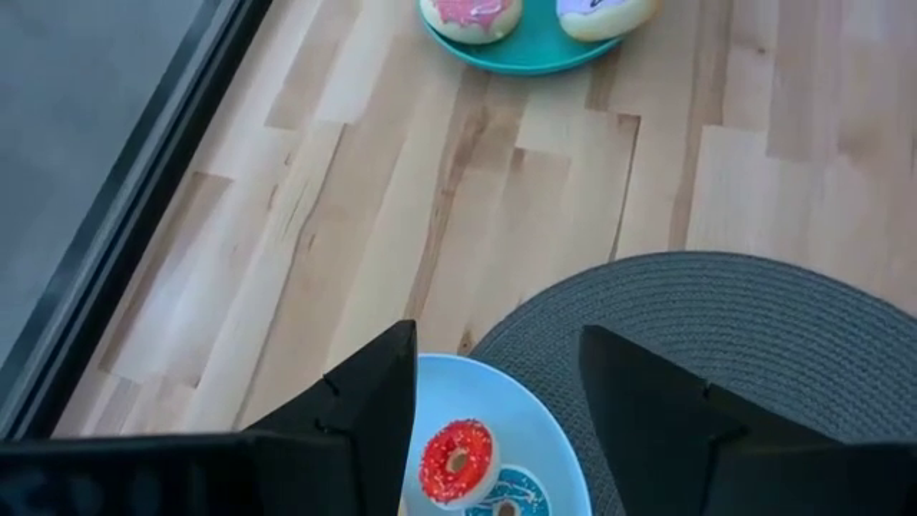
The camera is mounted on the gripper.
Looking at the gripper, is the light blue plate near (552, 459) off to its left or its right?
right
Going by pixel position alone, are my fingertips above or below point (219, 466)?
above
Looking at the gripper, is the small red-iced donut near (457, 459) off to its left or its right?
left
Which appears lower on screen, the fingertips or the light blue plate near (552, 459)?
the light blue plate near (552, 459)
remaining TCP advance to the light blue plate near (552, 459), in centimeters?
11.4 cm
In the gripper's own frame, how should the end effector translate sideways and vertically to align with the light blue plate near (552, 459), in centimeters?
4.1 cm right, 14.1 cm down
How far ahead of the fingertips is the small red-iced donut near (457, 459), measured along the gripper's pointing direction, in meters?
0.109 m
